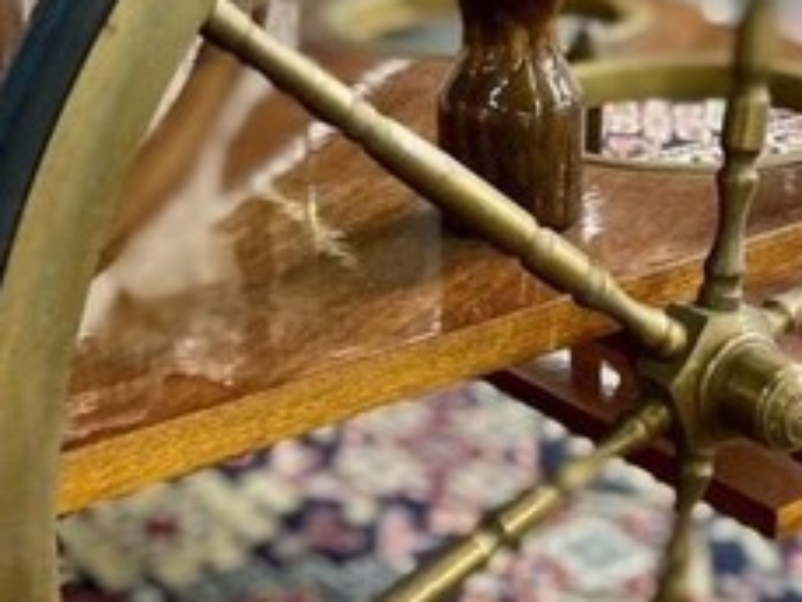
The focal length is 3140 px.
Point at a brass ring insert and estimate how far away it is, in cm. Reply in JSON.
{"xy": [439, 15], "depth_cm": 99.7}
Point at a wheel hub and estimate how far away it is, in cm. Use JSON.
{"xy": [737, 383], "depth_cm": 68.0}
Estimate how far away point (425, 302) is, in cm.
70.2
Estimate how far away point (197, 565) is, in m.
0.961
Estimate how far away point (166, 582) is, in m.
0.949
